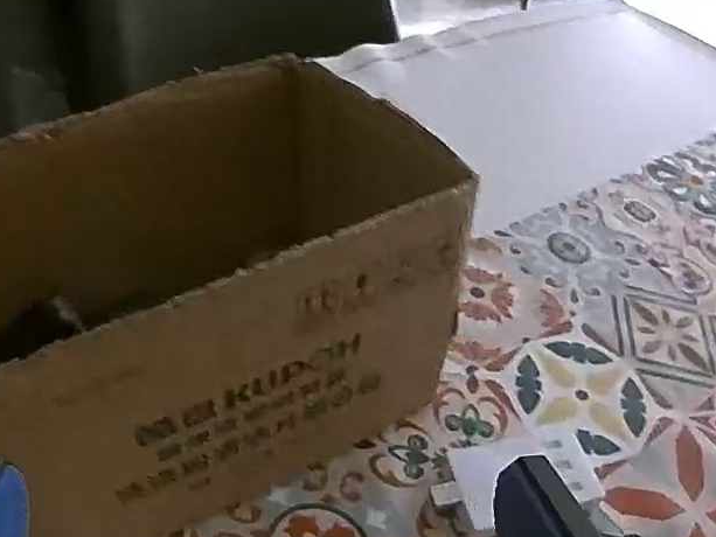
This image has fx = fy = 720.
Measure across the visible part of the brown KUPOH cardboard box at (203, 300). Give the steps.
Actual size ≈ 20.1 cm
Edges: (117, 104), (283, 480)
Apparent size = √((283 − 117)² + (480 − 104)²) = 411 px
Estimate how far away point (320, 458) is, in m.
0.354
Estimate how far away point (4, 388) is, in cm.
22.0
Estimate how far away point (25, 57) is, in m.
1.588
